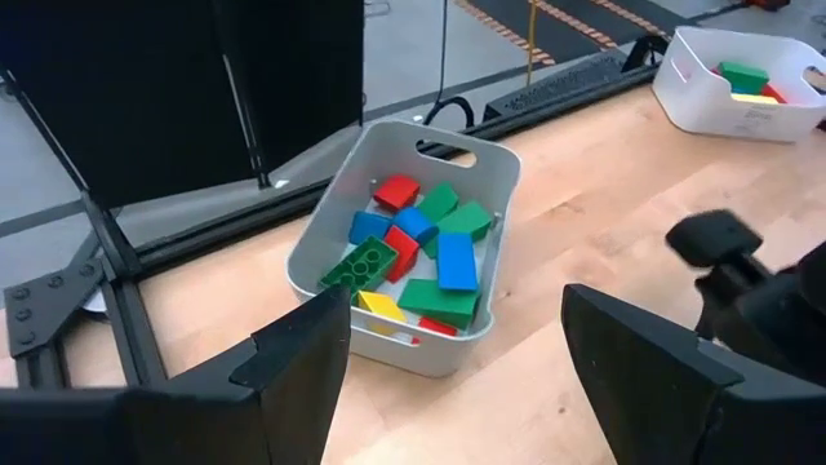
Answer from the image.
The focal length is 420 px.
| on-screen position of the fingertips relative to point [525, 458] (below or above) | above |
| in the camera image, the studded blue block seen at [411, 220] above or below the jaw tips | above |
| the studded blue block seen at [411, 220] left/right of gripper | left |
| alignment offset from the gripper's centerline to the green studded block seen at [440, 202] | 1.2 centimetres right; 5.1 centimetres down |
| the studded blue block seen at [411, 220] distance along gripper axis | 26.8 centimetres |
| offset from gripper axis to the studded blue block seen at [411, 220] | 1.6 centimetres left; 6.1 centimetres down |
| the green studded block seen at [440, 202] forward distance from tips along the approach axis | 29.4 centimetres |
